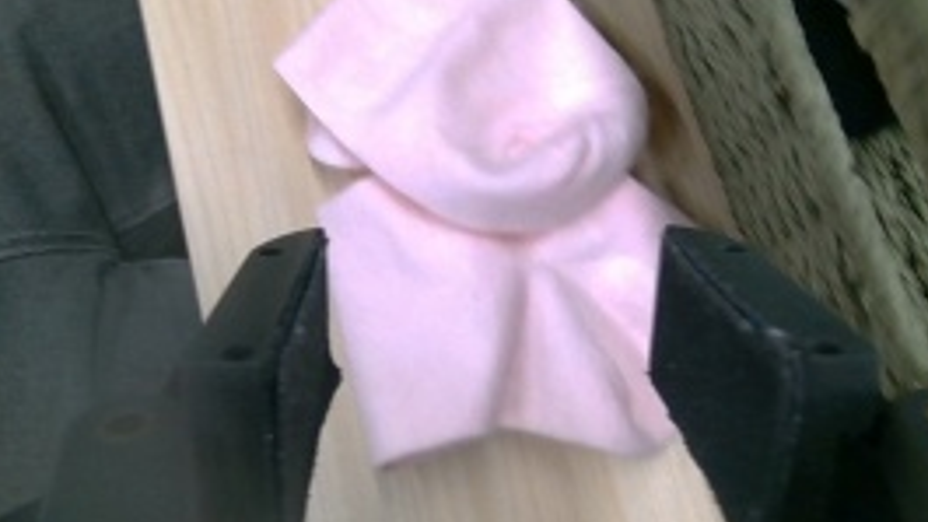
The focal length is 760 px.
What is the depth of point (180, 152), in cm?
25.2
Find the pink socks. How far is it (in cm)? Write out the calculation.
Location: (481, 278)
Edge pixels: (320, 224), (635, 154)
Apparent size = √((635 − 320)² + (224 − 154)²) = 323 px
Physical size ≈ 9.2 cm
Depth = focal length × physical size ÷ apparent size = 760 × 9.2 ÷ 323 = 21.6 cm
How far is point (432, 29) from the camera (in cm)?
22.8
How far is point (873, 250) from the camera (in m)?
0.136
